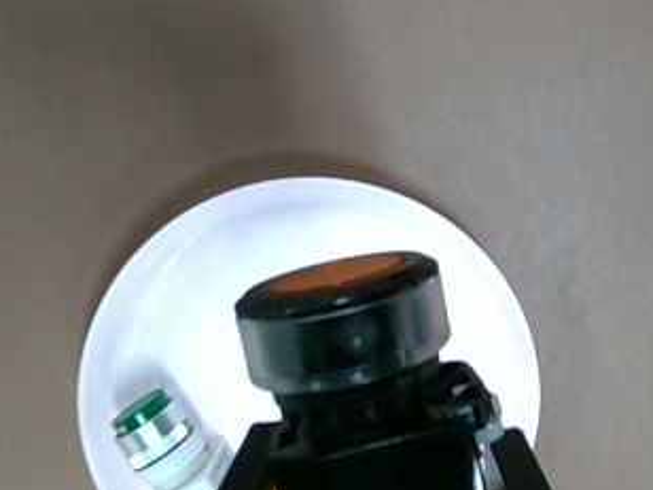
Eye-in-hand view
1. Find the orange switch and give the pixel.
(344, 376)
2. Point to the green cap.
(143, 410)
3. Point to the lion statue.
can't see any lion statue
